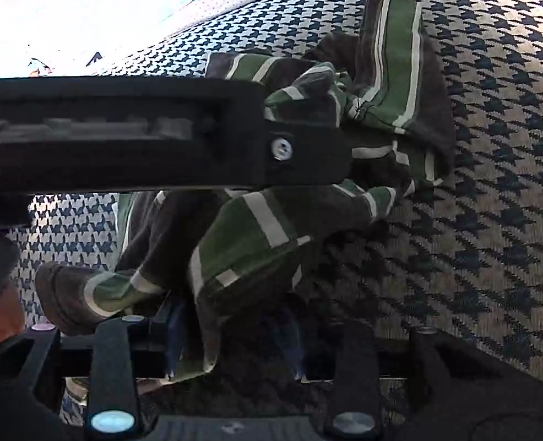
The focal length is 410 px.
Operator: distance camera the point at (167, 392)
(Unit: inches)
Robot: About 8.1 in.
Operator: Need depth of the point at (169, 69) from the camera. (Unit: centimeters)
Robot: About 47.3 cm.
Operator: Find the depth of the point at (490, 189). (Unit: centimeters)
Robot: About 19.6 cm.
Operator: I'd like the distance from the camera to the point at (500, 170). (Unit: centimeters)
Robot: About 20.0 cm.
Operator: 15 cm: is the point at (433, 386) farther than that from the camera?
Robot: No.
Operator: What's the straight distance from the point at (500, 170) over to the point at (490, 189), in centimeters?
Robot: About 1.5 cm.
